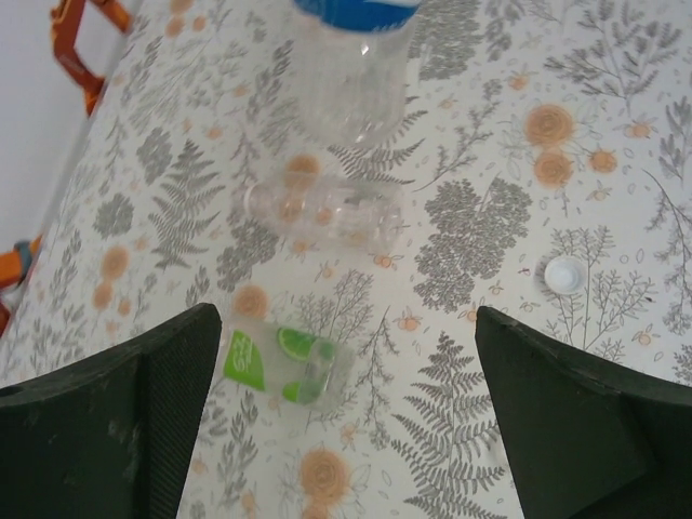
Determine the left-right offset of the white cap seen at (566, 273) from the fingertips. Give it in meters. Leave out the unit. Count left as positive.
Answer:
-0.175
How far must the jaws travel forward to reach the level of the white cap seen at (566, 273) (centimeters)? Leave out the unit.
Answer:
12.9
